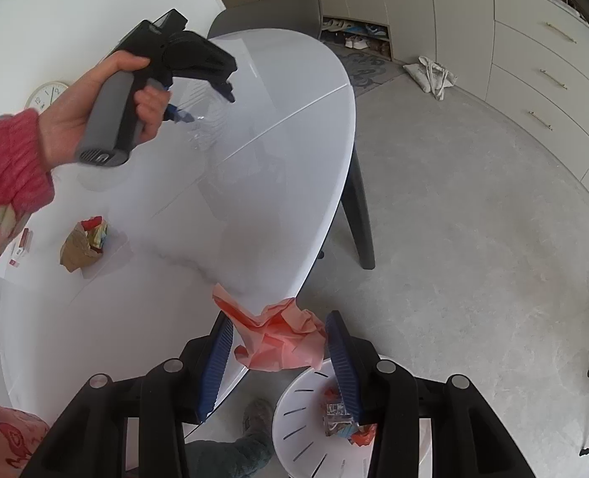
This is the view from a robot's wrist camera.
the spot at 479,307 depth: 0.75 m
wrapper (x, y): 337,415
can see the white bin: Yes
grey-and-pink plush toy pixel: Not in view
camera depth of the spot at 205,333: 0.21 m
